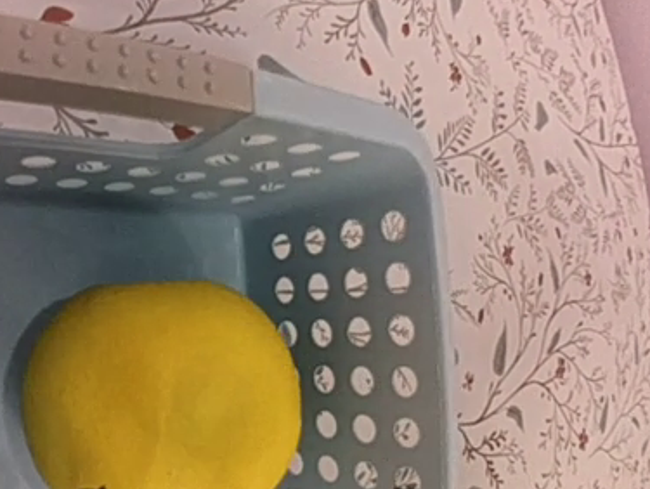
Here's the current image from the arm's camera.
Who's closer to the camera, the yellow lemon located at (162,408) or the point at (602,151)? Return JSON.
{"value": "yellow lemon located at (162,408)"}
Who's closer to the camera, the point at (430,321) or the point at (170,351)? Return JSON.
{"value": "point at (170,351)"}
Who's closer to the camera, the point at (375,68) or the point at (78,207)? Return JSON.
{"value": "point at (78,207)"}
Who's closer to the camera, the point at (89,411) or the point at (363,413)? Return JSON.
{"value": "point at (89,411)"}
